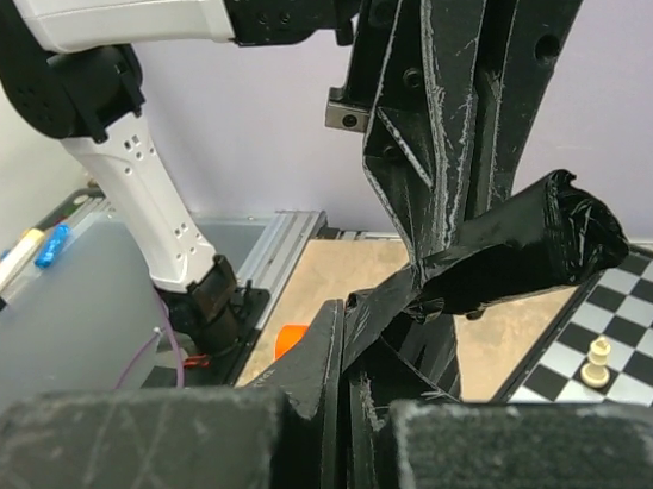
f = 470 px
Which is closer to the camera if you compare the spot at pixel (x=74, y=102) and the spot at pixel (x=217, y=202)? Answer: The spot at pixel (x=74, y=102) is closer.
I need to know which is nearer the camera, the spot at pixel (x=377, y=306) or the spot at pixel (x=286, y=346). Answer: The spot at pixel (x=377, y=306), it seems.
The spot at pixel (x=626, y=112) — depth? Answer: The depth is 56.0 centimetres.
